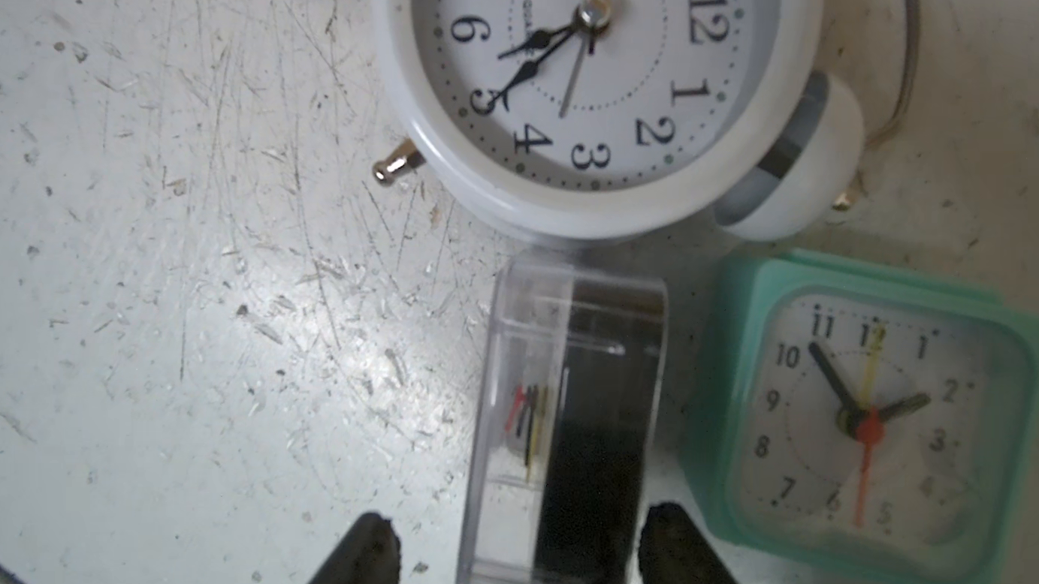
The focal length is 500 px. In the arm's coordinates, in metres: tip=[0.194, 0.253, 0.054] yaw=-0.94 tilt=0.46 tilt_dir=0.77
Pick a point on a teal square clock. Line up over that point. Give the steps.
Teal square clock: pixel (870, 431)
Going straight down, the gripper lands at: (514, 543)
Offset right in the image ≈ 0.076 m
Offset up in the image ≈ 0.015 m
Image right, in the arm's axes = (cos(yaw), sin(yaw)) = (cos(-0.94), sin(-0.94)) = (0.590, -0.808)
Image up, in the arm's axes = (-sin(yaw), cos(yaw)) = (0.808, 0.590)
Move = offset right · image right + offset up · image up = 0.076 · (0.590, -0.808) + 0.015 · (0.808, 0.590) = (0.057, -0.053) m
Target = tip + move = (0.194, 0.253) + (0.057, -0.053) = (0.251, 0.200) m
Length of the move = √(0.057² + (-0.053)²) = 0.078 m
Lined up before the move (within 0.02 m)? 0.078 ≥ 0.02, so no
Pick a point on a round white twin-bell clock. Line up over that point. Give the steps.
Round white twin-bell clock: pixel (597, 17)
Going straight down, the gripper lands at: (514, 543)
Offset right in the image ≈ 0.016 m
Offset up in the image ≈ 0.093 m
Image right, in the arm's axes = (cos(yaw), sin(yaw)) = (cos(-0.94), sin(-0.94)) = (0.590, -0.808)
Image up, in the arm's axes = (-sin(yaw), cos(yaw)) = (0.808, 0.590)
Move = offset right · image right + offset up · image up = 0.016 · (0.590, -0.808) + 0.093 · (0.808, 0.590) = (0.085, 0.042) m
Target = tip + move = (0.194, 0.253) + (0.085, 0.042) = (0.279, 0.295) m
Length of the move = √(0.085² + 0.042²) = 0.095 m
Lined up before the move (within 0.02 m)? 0.095 ≥ 0.02, so no
